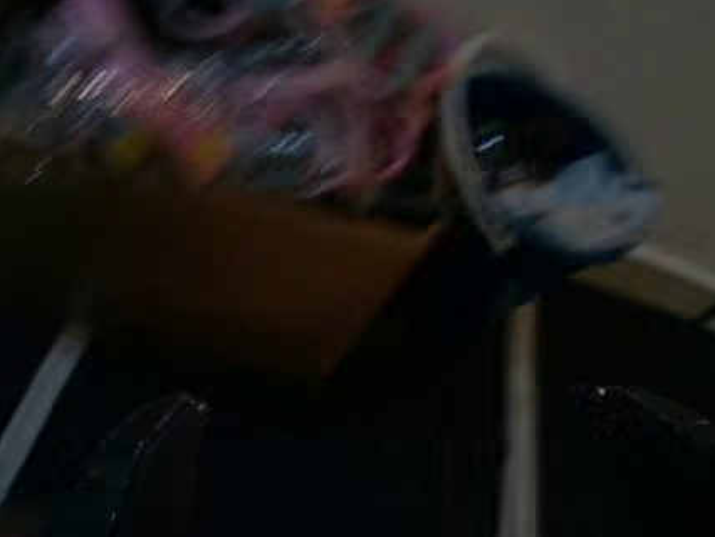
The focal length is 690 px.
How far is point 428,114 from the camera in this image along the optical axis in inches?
31.00

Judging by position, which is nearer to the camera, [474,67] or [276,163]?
[276,163]

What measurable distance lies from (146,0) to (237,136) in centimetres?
20.8

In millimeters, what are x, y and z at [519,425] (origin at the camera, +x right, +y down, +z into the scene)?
(229, 222, 965)

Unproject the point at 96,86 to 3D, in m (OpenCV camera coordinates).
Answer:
(-0.222, -0.155, 0.584)

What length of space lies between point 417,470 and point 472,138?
1.438 feet

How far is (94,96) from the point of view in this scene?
580 mm

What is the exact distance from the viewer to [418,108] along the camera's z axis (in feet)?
2.551

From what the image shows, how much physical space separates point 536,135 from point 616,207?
0.478 ft

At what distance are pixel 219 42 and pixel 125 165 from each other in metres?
0.195

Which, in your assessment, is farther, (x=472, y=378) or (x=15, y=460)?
(x=472, y=378)

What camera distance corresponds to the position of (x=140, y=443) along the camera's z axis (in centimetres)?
8.3

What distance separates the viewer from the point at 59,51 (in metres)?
0.592

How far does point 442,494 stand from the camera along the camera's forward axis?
87.7 centimetres

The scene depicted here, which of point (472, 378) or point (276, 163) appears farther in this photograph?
point (472, 378)

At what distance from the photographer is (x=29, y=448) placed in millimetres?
723

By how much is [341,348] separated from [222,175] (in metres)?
0.279

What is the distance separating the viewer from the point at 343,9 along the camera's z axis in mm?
742

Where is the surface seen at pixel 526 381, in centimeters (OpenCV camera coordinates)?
(24.8, 16.7, 101.1)

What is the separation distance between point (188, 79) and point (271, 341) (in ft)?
1.053

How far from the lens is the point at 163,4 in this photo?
717mm
